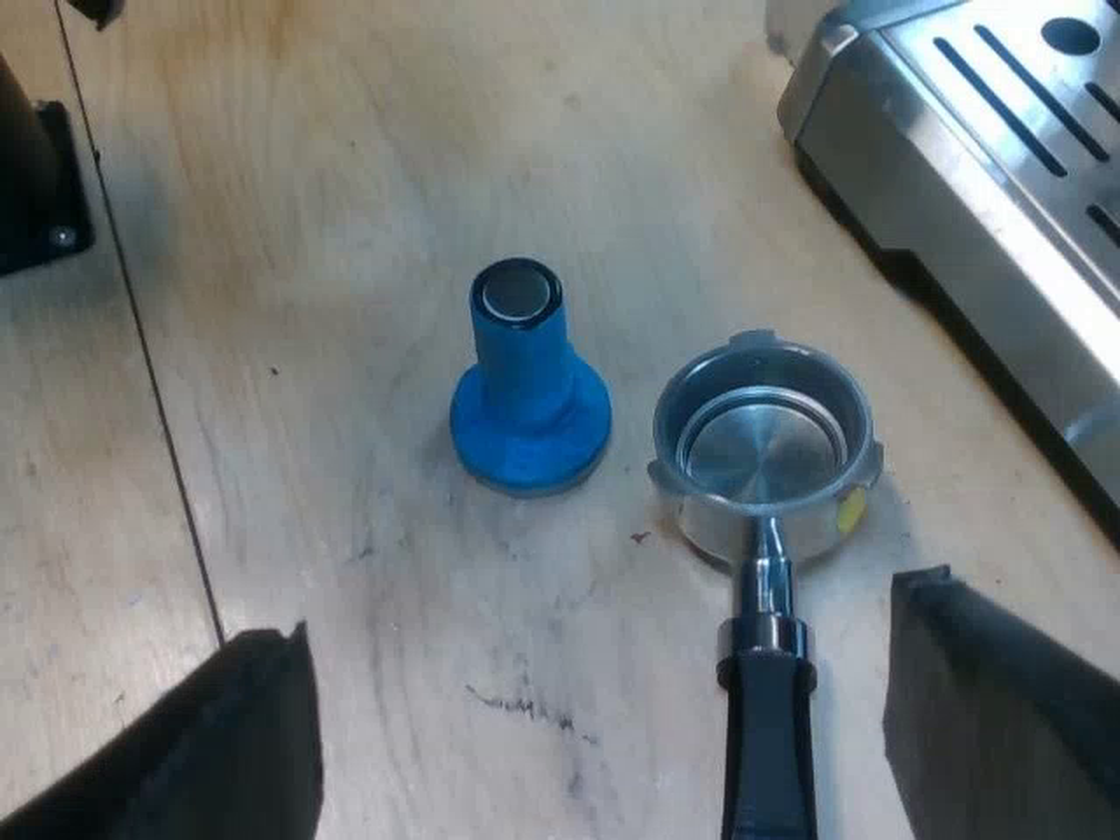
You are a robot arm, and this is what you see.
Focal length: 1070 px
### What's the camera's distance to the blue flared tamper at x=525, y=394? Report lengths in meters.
~0.301 meters

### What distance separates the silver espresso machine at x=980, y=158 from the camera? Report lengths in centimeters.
~32.1 centimeters

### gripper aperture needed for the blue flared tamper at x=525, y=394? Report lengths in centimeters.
~4.3 centimeters

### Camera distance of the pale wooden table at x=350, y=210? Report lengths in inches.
~15.5 inches

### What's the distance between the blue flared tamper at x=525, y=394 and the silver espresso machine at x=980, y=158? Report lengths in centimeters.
~15.4 centimeters

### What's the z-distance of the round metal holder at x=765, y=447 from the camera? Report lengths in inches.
~12.3 inches

